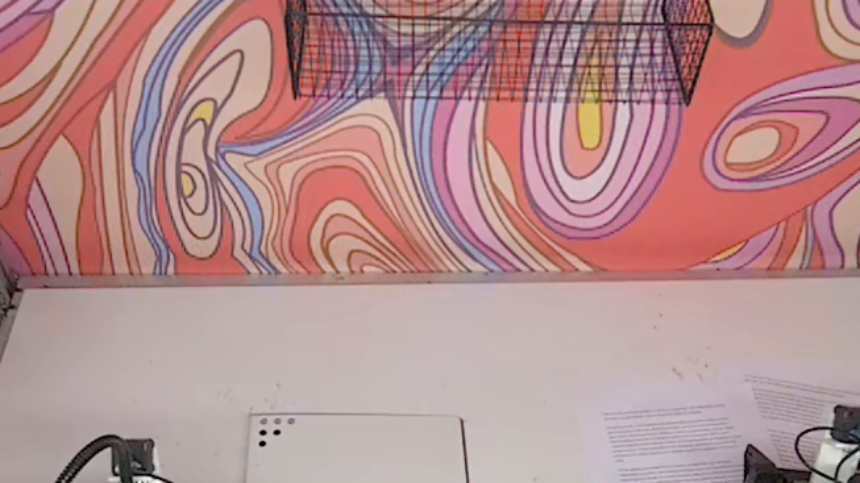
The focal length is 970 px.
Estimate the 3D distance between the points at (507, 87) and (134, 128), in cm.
43.0
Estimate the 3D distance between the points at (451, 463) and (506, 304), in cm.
30.2
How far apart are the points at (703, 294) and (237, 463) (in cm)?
64.3
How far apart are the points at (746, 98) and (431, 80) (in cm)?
36.1
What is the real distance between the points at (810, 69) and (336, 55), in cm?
52.5
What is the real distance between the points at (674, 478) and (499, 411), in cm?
20.6
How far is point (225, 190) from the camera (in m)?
1.180
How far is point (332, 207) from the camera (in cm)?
120.2
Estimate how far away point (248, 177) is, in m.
1.162
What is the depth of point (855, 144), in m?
1.148
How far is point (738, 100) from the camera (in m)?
1.105
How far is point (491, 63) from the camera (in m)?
1.069
